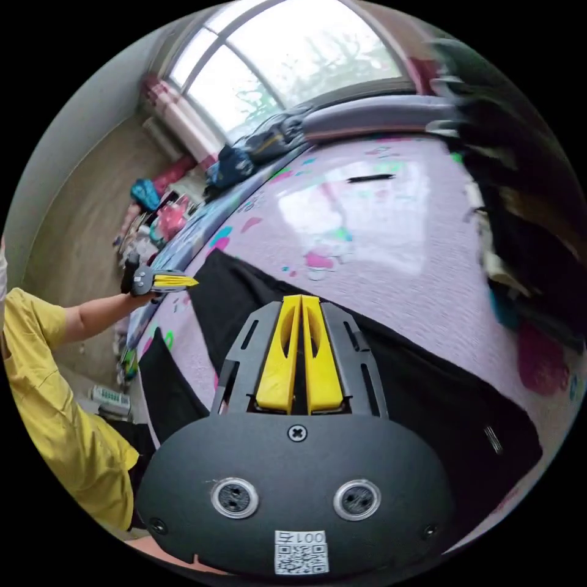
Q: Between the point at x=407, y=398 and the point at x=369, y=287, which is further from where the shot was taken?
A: The point at x=369, y=287.
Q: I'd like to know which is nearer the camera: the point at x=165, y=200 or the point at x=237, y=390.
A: The point at x=237, y=390.
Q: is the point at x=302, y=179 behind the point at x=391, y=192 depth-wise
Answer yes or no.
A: Yes.
